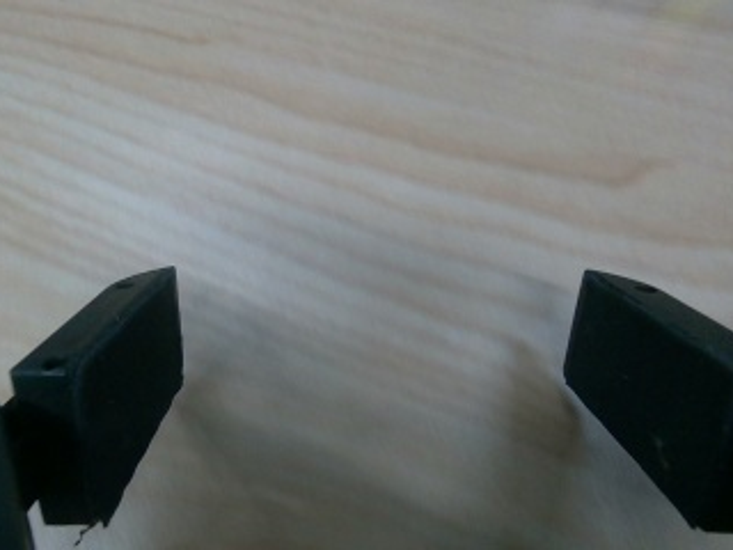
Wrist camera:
Of the point at (x=356, y=344) and the point at (x=605, y=134), the one in front from the camera's view is the point at (x=356, y=344).
From the point at (x=223, y=95) to the point at (x=461, y=118) it is 0.068 m.
Comparing the point at (x=715, y=514) and the point at (x=223, y=95), the smaller distance from the camera belongs to the point at (x=715, y=514).
The point at (x=342, y=168) appears at a camera distance of 0.131 m.
